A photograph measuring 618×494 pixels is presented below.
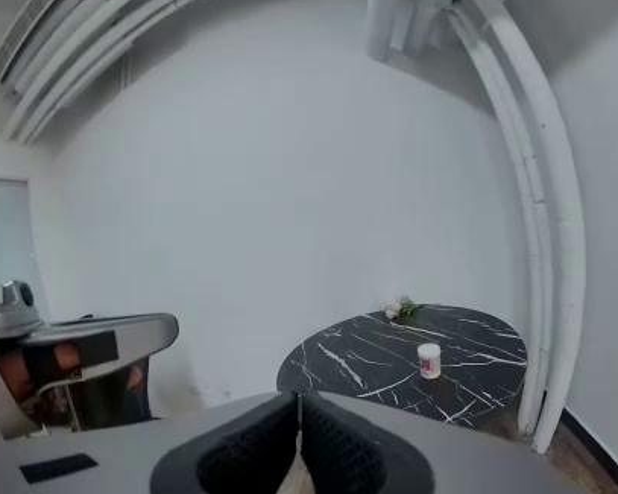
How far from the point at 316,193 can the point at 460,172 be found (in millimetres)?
760

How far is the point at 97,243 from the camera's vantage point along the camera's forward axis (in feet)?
4.60

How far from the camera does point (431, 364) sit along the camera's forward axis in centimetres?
51.3

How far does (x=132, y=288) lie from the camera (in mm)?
1350

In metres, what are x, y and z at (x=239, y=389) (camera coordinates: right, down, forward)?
(-0.445, 0.909, 1.262)

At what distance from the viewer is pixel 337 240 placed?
1.16m

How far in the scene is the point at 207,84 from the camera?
4.073 ft

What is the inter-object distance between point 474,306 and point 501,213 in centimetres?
51.7

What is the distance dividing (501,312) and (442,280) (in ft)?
1.42

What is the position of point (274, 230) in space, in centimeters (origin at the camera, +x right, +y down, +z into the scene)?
(-18.2, -8.9, 120.2)

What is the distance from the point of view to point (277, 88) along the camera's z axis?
1.18 metres

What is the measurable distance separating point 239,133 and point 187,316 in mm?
1147

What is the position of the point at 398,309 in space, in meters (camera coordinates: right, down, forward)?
(0.417, 0.281, 1.005)

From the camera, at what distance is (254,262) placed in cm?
122.1

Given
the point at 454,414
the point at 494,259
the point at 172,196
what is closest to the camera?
the point at 454,414

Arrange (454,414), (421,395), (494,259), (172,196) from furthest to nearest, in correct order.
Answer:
(172,196), (494,259), (421,395), (454,414)

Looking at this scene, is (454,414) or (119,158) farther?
(119,158)

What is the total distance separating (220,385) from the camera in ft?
4.19

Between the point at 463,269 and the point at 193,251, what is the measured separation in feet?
4.94

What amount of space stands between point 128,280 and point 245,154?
1193mm

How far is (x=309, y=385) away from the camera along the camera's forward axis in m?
0.64

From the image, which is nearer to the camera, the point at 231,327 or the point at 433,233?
the point at 433,233
